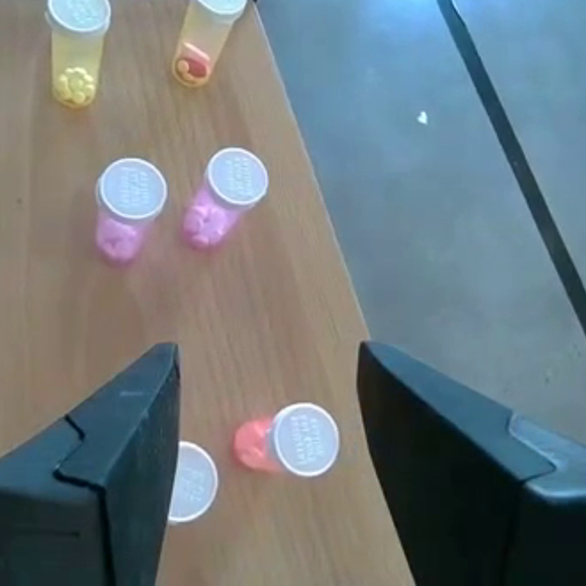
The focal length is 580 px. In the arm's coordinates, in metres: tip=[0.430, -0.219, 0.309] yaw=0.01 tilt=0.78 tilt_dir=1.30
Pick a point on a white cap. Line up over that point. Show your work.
White cap: at (198, 478)
Where the gripper would land: (147, 439)
Offset right in the image ~ 0.010 m
Offset up in the image ~ -0.018 m
Image right, in the arm's axes = (cos(yaw), sin(yaw)) = (cos(0.01), sin(0.01)) = (1.000, 0.010)
Image up, in the arm's axes = (-sin(yaw), cos(yaw)) = (-0.010, 1.000)
Move = offset right * image right + offset up * image up = 0.010 * (1.000, 0.010) + (-0.018) * (-0.010, 1.000) = (0.010, -0.018) m
New position = tip + move = (0.430, -0.219) + (0.010, -0.018) = (0.440, -0.237) m
Distance to move = sqrt(0.010**2 + (-0.018)**2) = 0.021 m
Already lined up (within 0.02 m)? 0.021 >= 0.02, so no
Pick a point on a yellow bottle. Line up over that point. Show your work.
Yellow bottle: at (79, 9)
Where the gripper would land: (147, 439)
Offset right in the image ~ -0.049 m
Offset up in the image ~ 0.168 m
Image right, in the arm's axes = (cos(yaw), sin(yaw)) = (cos(0.01), sin(0.01)) = (1.000, 0.010)
Image up, in the arm's axes = (-sin(yaw), cos(yaw)) = (-0.010, 1.000)
Move = offset right * image right + offset up * image up = -0.049 * (1.000, 0.010) + 0.168 * (-0.010, 1.000) = (-0.051, 0.168) m
New position = tip + move = (0.430, -0.219) + (-0.051, 0.168) = (0.379, -0.051) m
Distance to move = sqrt((-0.051)**2 + 0.168**2) = 0.176 m
Already lined up (within 0.02 m)? 0.176 >= 0.02, so no
